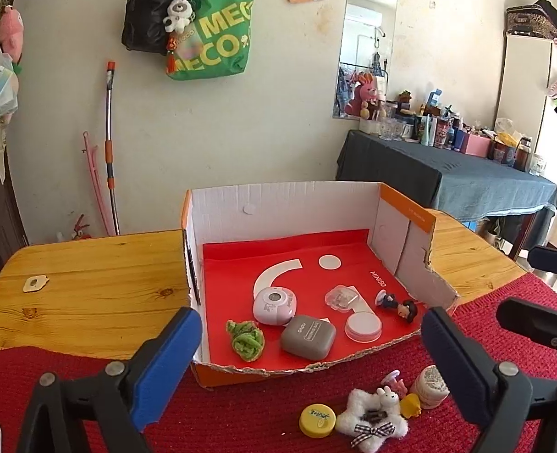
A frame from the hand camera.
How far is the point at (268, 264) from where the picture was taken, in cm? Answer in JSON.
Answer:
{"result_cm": 39.9}
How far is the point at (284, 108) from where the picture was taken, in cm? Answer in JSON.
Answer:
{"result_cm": 124.8}
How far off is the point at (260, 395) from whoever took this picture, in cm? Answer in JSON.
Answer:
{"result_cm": 22.3}
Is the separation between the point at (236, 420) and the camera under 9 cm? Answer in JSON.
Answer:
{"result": false}
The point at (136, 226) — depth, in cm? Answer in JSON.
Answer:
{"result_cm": 133.7}
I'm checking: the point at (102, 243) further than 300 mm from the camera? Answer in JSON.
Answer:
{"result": true}
